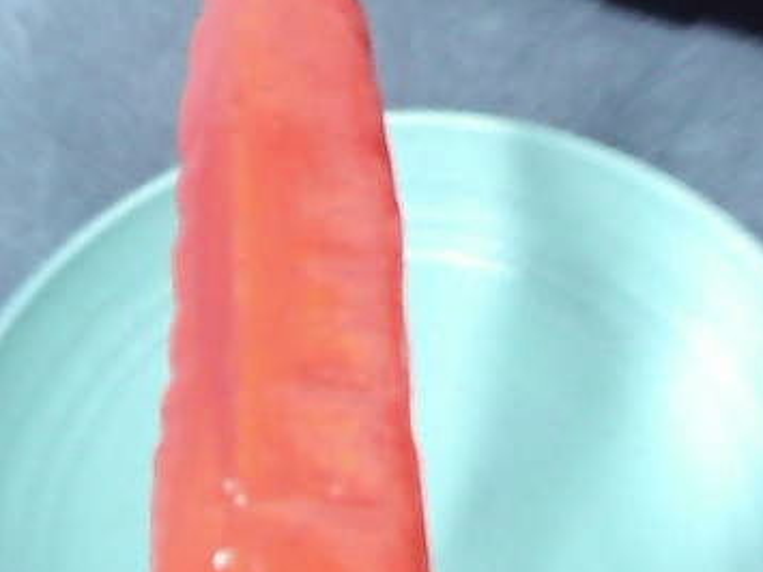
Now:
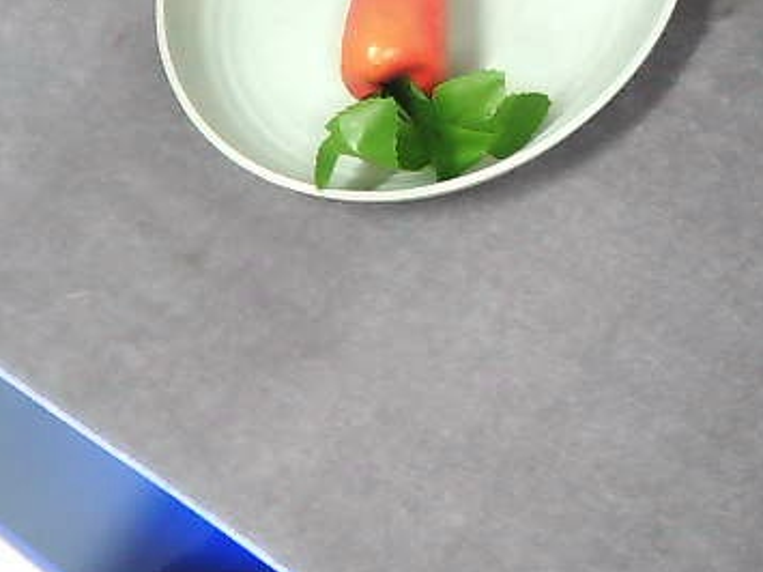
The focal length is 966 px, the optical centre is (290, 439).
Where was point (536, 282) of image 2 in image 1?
out of view
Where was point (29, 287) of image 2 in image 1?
out of view
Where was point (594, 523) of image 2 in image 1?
out of view
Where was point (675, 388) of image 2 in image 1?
out of view
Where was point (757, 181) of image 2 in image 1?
out of view
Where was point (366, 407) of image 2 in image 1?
out of view
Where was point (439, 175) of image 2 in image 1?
out of view
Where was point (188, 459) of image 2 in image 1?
out of view
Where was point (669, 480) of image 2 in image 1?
out of view
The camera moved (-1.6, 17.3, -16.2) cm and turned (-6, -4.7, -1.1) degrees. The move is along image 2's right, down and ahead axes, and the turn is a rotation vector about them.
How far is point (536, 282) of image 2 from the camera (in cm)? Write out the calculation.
Match in image 1: out of view, so can't triangulate
Depth by eye ≈ 34.4 cm
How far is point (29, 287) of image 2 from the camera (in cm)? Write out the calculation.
Match in image 1: out of view, so can't triangulate
Depth by eye ≈ 39.9 cm
